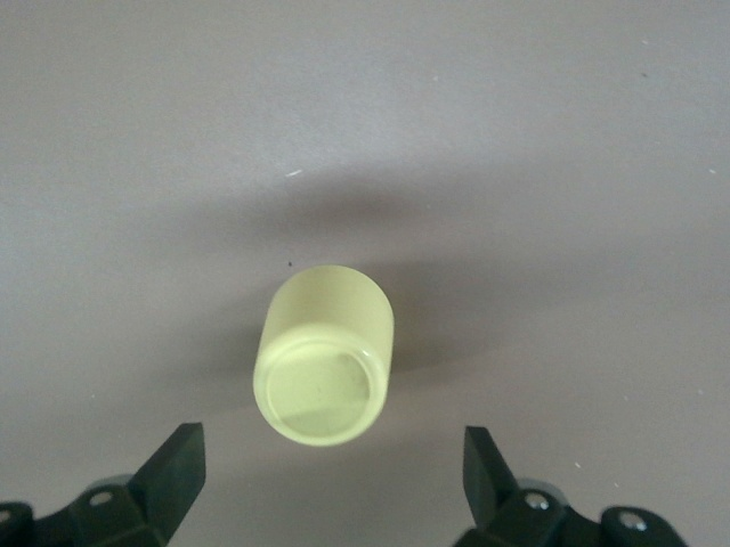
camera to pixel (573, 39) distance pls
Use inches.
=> Depth: 9.3 in.
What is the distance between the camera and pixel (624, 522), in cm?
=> Around 9.5 cm.
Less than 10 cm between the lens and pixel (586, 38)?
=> no
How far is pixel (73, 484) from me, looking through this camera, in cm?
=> Depth: 28.4 cm.
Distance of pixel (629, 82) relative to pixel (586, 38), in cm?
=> I get 3.4 cm.
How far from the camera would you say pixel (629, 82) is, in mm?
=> 242 mm, roughly.
